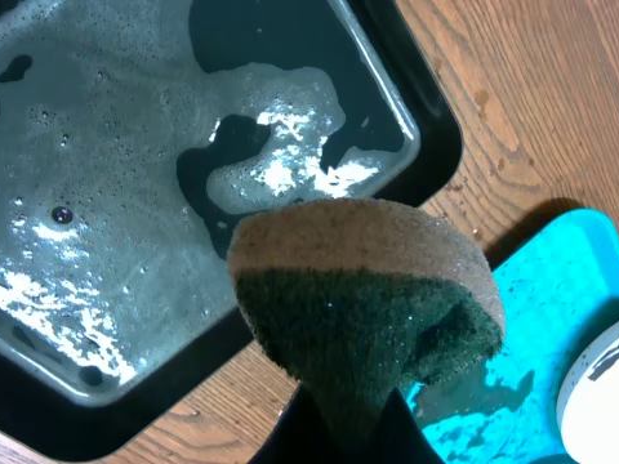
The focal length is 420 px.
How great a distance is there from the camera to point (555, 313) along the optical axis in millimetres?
332

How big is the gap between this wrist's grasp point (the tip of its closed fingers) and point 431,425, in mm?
286

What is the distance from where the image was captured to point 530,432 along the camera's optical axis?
371 millimetres

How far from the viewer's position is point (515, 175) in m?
0.285

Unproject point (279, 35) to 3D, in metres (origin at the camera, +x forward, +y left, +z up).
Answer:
(0.216, 0.015, 0.100)

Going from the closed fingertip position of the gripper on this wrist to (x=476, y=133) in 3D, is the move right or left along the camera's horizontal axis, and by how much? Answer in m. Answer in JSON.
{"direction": "right", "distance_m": 0.103}

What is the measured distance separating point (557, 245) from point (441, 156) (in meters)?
0.149

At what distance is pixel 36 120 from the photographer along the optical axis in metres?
0.203

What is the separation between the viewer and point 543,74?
0.873 ft

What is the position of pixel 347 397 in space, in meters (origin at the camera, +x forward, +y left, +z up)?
(0.067, -0.006, -0.027)

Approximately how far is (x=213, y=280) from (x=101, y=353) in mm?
74

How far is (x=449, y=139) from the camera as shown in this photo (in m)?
0.226

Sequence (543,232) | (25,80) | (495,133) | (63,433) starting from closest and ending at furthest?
(25,80), (63,433), (495,133), (543,232)

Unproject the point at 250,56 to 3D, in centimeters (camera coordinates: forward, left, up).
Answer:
(21.6, 2.9, 8.9)

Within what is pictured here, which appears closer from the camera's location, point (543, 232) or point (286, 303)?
point (286, 303)

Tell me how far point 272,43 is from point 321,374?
191 millimetres

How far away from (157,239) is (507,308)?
25.7 centimetres

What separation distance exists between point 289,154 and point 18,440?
19.5 cm

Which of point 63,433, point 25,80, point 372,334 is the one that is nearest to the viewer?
point 372,334

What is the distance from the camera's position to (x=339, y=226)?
0.245 feet

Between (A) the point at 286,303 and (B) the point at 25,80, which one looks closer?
(A) the point at 286,303

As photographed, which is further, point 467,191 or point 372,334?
point 467,191

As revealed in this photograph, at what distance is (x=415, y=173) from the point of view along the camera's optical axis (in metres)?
0.250

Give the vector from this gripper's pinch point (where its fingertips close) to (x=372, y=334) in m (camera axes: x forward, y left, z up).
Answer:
(-0.026, -0.003, 0.017)

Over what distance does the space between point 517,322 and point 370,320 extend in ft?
1.003

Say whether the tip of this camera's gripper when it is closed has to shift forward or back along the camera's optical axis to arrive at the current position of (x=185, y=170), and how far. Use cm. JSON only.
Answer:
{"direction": "forward", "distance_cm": 13.0}

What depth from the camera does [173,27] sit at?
204 mm
